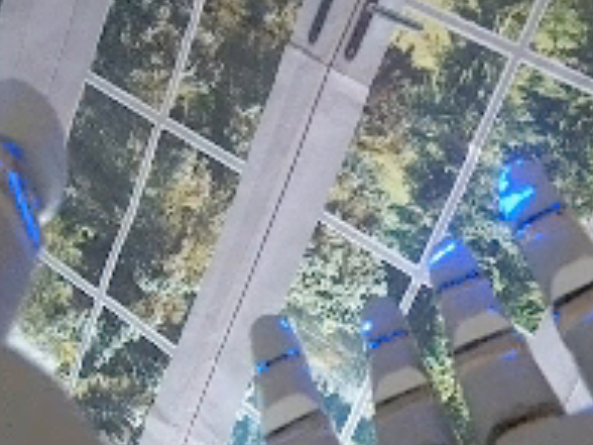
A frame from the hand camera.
Q: For this image, is the camera closer to the surface at column 537, row 158 or not, when compared with the surface at column 310, row 1? (yes/no)
A: yes
Q: Judge whether the surface at column 149, row 65 lies more than 200 centimetres away from the camera. (yes/no)
A: no
Q: Let me check the distance from the surface at column 198, row 228 to the surface at column 270, row 161. [cm] Just the number.
A: 10.9
Q: Estimate the camera's range to the surface at column 443, row 122. [cm] Just the number.
A: 61.6
Q: Camera distance of the surface at column 270, row 161 (cm)? Just the number.
A: 70.7
Q: What's the distance to the surface at column 158, row 180 from the camera position (cm)? Just the number.
A: 78.0
Q: depth of the surface at column 198, row 228
[cm] Just the number.
A: 74.9
Q: How distant is the surface at column 149, row 65 from the surface at column 443, row 122 (cm)? Just the number.
A: 34.5
